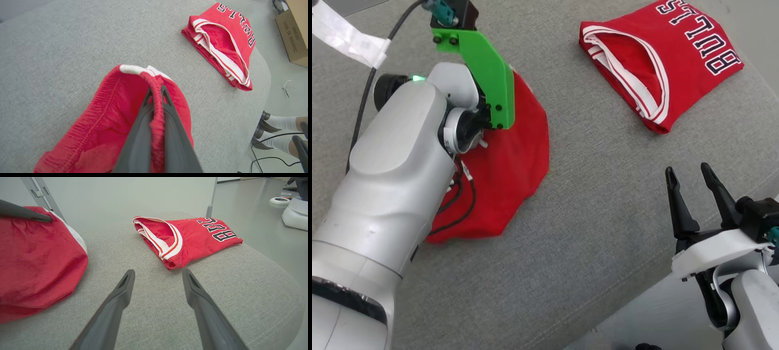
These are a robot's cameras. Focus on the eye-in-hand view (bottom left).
1. the depth at the garment at (36, 261), in millimetres?
about 174mm
2. Depth of point (70, 326) from the viewer, in millimetres?
about 165mm
3. I want the one farther from the camera, point (104, 248) or point (76, 198).
point (76, 198)
4. What's the camera depth reading for point (162, 336), in millimetres?
about 156mm
5. Depth to point (84, 224), please. [millimetres]
about 680mm
6. Depth reading at point (150, 297), in millimetres?
about 193mm
